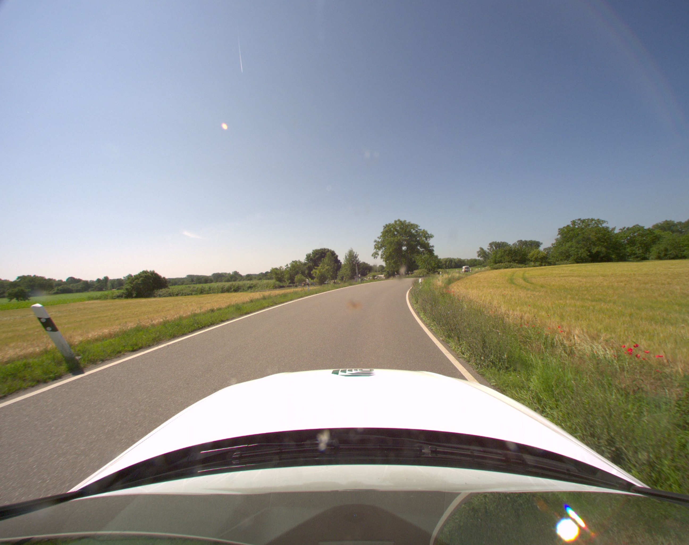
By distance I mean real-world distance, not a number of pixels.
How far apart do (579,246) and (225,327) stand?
94322mm

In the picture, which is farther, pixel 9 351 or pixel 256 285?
pixel 256 285

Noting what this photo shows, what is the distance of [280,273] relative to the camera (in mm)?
73956

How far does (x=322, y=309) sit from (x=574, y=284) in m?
22.3

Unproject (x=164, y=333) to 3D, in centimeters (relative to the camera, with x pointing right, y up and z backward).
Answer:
(-441, -147, -615)

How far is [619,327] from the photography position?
22.2 ft

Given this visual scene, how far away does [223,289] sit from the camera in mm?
64330

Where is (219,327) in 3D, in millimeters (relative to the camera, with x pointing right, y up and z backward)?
(-3566, -1538, -7093)

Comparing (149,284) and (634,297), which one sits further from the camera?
(149,284)

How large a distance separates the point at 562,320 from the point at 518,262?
77397 mm

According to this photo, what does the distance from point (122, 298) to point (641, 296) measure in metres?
89.2

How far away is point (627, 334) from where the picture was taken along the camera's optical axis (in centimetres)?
624

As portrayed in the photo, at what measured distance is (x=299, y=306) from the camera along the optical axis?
36.3ft

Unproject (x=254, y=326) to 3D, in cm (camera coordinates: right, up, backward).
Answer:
(-266, -153, -723)

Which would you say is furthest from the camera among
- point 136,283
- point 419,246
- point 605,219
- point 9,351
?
point 605,219

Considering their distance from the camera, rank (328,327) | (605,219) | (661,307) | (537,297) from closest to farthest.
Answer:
(328,327) < (661,307) < (537,297) < (605,219)

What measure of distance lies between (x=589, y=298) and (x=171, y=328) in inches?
693

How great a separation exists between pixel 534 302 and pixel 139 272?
88.6 meters

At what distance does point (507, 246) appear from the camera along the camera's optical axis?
75.0 metres

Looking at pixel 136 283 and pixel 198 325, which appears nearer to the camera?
pixel 198 325

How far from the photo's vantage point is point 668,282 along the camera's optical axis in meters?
18.6

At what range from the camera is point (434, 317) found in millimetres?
7126

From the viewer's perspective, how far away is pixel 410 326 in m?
7.08
